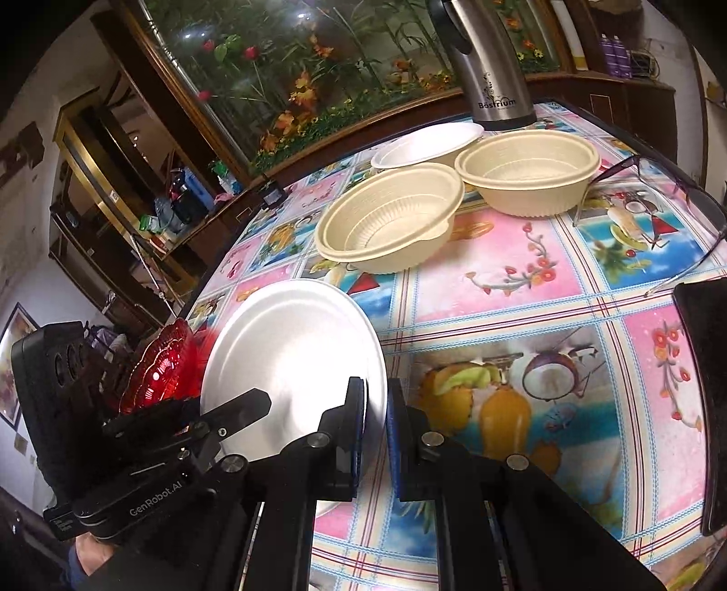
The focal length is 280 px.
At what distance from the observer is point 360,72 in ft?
3.065

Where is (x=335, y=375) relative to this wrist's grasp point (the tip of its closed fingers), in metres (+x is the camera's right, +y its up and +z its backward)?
(-0.021, 0.002, -0.024)

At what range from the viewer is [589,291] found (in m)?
0.145

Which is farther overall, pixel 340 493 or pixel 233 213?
pixel 233 213

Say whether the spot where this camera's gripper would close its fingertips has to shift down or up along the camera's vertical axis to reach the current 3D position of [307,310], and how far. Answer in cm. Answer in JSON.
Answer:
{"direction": "up", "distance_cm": 3.8}

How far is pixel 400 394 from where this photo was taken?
10.5cm

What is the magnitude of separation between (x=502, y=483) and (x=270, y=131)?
1609mm

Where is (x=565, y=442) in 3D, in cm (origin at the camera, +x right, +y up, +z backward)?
(9.8, -6.5, -10.4)

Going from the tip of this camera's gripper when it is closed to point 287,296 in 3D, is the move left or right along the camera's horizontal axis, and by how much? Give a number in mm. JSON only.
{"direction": "left", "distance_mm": 50}

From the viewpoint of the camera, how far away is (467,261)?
21.5 cm

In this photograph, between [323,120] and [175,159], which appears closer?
[323,120]

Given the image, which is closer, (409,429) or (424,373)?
(409,429)

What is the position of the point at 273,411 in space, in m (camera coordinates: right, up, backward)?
(-0.064, -0.065, -0.168)

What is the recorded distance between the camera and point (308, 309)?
0.157m

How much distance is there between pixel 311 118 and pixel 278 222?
3.260 feet

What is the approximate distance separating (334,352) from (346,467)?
0.087 m

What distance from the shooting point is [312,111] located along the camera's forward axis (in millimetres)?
1081

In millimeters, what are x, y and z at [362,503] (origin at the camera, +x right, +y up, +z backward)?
(-5, -107, -131)

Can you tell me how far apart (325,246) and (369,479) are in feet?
0.623

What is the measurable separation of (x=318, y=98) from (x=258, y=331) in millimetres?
1359

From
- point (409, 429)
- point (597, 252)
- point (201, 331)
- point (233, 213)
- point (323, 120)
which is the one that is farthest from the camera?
point (233, 213)

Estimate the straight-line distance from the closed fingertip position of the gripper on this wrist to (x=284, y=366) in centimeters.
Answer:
7.2

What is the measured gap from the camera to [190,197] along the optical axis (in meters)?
1.418

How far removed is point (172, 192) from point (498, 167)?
2165 mm

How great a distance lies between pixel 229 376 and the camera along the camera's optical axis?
167 mm

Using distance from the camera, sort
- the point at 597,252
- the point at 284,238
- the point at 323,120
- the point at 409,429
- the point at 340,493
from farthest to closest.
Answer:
the point at 323,120 > the point at 284,238 > the point at 597,252 > the point at 409,429 > the point at 340,493

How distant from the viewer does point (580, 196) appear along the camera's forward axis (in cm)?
17.2
